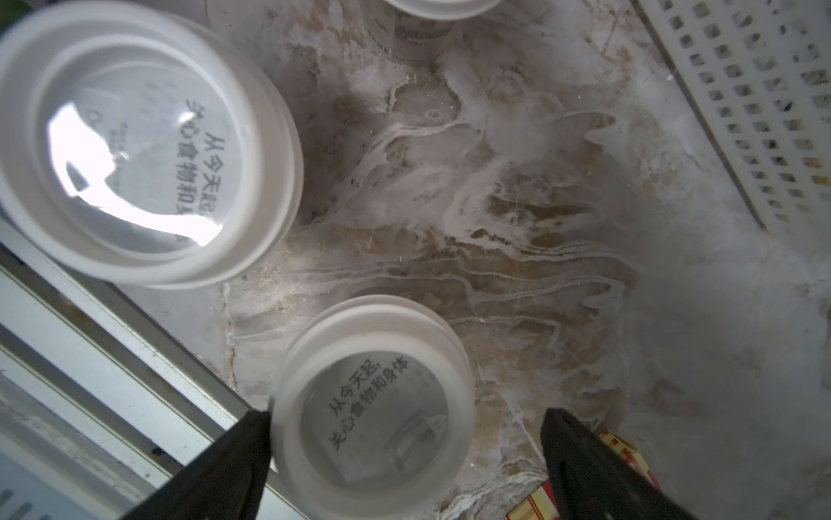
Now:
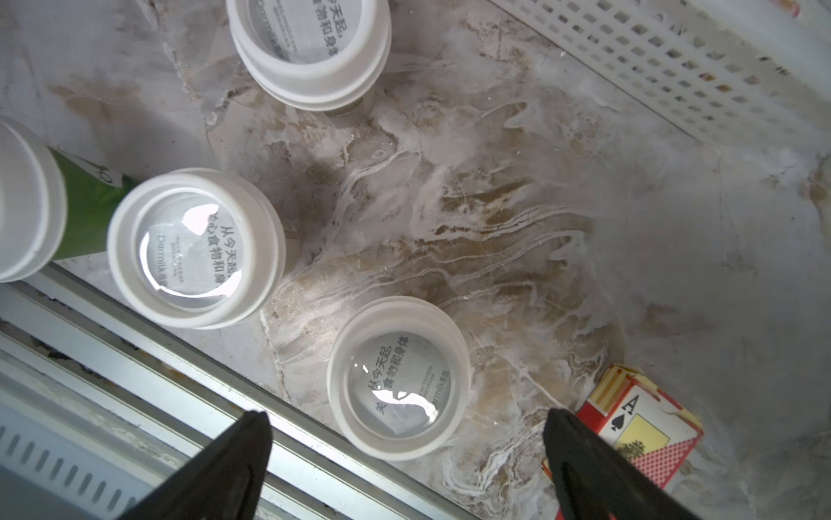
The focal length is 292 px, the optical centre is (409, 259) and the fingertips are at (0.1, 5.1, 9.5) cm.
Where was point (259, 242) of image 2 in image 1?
[266, 179]
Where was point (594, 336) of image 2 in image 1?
[598, 397]
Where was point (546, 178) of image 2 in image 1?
[608, 213]
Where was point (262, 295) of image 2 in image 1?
[248, 259]
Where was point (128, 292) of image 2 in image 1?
[4, 188]
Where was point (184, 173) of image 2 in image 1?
[175, 21]
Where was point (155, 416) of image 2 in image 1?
[31, 364]
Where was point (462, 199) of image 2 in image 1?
[513, 205]
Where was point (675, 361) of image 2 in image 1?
[663, 441]
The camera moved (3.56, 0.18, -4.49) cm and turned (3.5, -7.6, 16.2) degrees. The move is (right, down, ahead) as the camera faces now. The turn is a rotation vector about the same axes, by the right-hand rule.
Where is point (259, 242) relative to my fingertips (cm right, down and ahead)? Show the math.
Match in image 1: (266, 179)
Lens distortion: small
With the camera's turn undone = (266, 179) rotated by (-3.5, 7.6, -16.2) degrees = (299, 236)
Parallax in x = 299 - 259 = 40 px
Pixels from centre = 299 - 409 = -110 px
Depth = (focal length * move right - pixels from centre * move ahead) / parallax = (292 * 3.56 - (-110) * (-4.49)) / 40 = (1039.52 - 493.9) / 40 = 545.62 / 40 = 13.6 cm
Right of the camera = (x - centre x) * depth / focal length = (259 - 409) * 13.6 / 292 = -7.0 cm
Down from the camera = (y - centre y) * depth / focal length = (242 - 259) * 13.6 / 292 = -0.8 cm
Offset = (right, down, depth) - fingertips = (-7.0, -0.8, 13.6) - (0.1, 5.1, 9.5) = (-7.1, -5.9, 4.1) cm
Between the fingers? no
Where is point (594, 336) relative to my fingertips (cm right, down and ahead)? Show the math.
Match in image 1: (598, 397)
Lens distortion: small
With the camera's turn undone = (598, 397) rotated by (-3.5, 7.6, -16.2) degrees = (705, 363)
Parallax in x = 705 - 594 = 111 px
Pixels from centre = 705 - 409 = 296 px
Depth = (focal length * move right - pixels from centre * move ahead) / parallax = (292 * 3.56 - 296 * (-4.49)) / 111 = (1039.52 - (-1329.04)) / 111 = 2368.56 / 111 = 21.3 cm
Right of the camera: about 13.5 cm
Down from the camera: about 5.3 cm
Offset = (right, down, depth) - fingertips = (13.5, 5.3, 21.3) - (0.1, 5.1, 9.5) = (13.4, 0.2, 11.8) cm
Between the fingers? no
